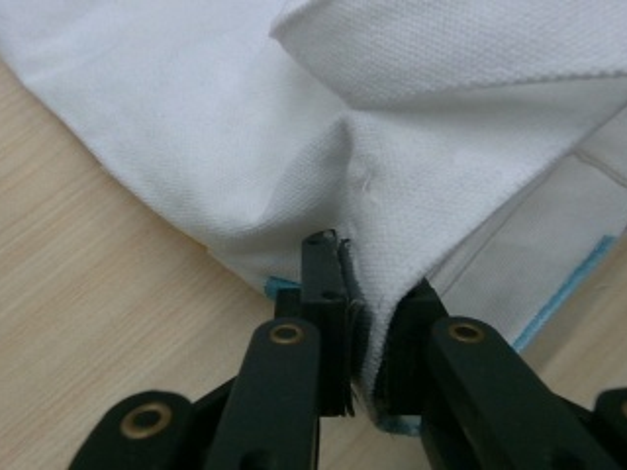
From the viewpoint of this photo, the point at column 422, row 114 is 110 mm away.
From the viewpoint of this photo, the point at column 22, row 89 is 212 mm away.
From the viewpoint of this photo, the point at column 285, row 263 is 138 mm away.
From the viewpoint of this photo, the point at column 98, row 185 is 177 mm away.
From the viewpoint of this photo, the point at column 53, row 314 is 152 mm away.
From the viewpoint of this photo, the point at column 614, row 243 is 126 mm away.
